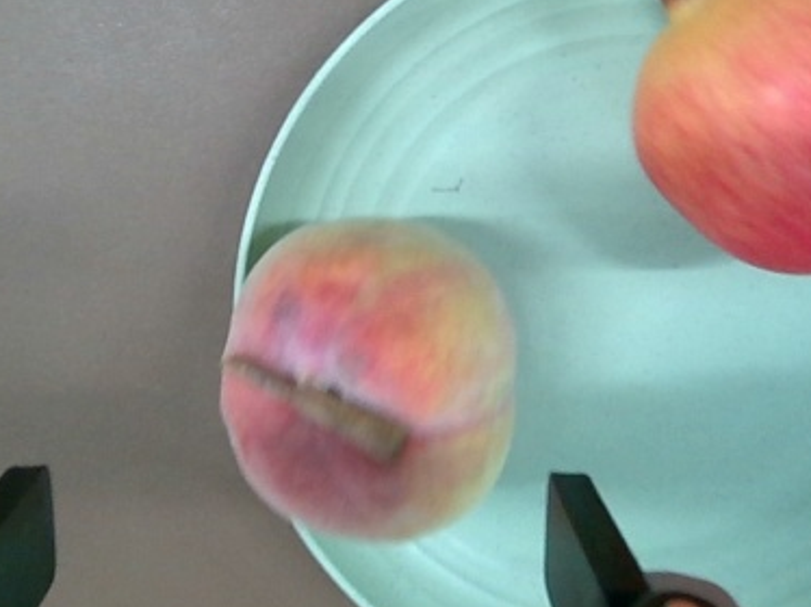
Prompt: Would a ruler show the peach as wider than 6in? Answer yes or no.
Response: no

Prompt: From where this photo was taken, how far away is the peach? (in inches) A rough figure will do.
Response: 8in

